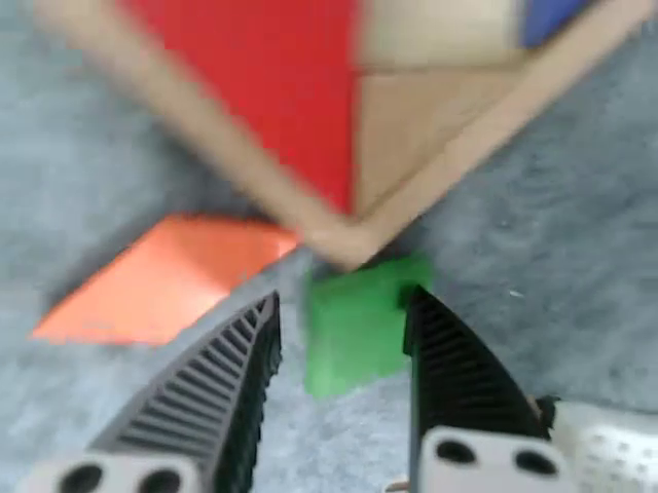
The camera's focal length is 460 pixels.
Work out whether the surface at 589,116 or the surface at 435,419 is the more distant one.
surface at 589,116

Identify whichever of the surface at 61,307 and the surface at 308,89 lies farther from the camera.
surface at 61,307

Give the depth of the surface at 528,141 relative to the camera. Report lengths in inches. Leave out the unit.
4.7

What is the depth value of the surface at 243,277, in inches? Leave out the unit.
4.8

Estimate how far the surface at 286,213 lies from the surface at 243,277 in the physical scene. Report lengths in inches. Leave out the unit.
0.9

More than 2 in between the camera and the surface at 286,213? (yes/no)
Yes

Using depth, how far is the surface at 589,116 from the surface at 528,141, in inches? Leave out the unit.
0.6

